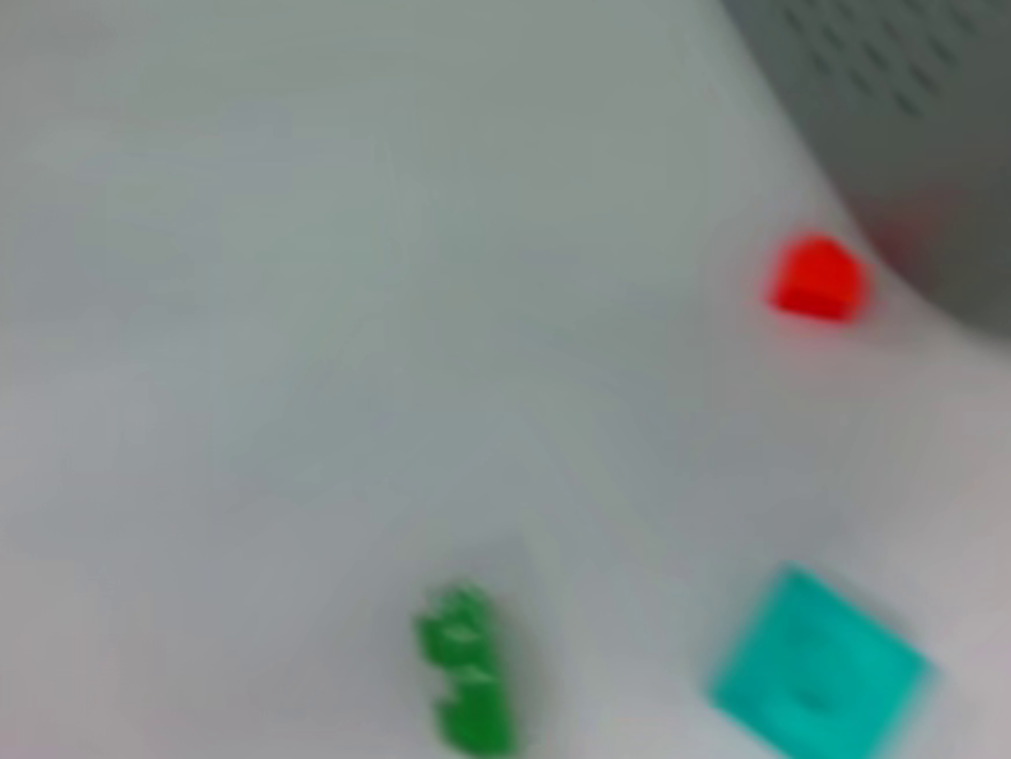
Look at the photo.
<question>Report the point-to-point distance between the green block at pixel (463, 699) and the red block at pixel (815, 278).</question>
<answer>roughly 0.118 m</answer>
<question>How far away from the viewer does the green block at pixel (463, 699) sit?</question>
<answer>roughly 0.289 m</answer>
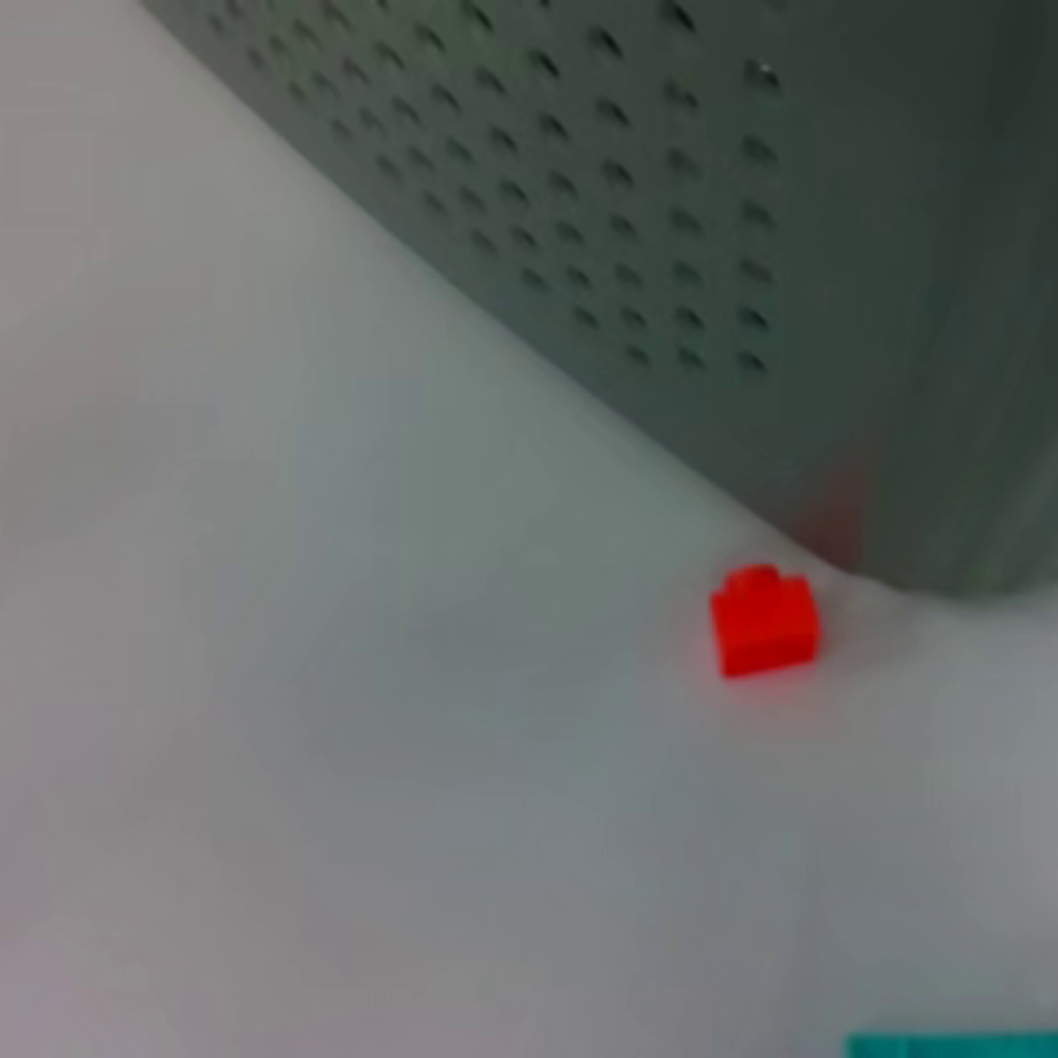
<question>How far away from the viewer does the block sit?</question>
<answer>roughly 0.211 m</answer>
